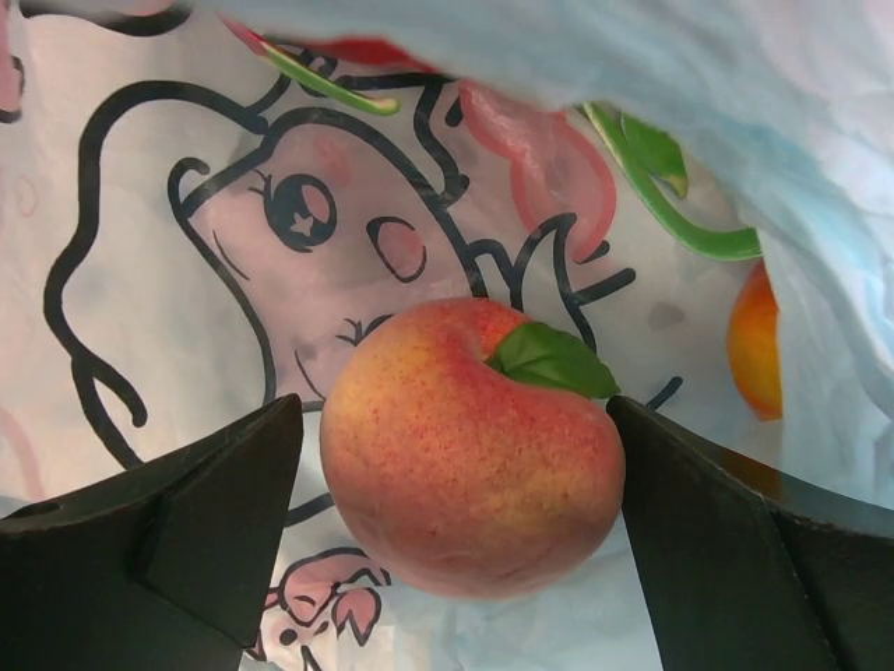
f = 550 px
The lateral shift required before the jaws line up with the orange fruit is 9 centimeters to the right.
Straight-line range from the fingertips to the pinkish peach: 4 centimeters.
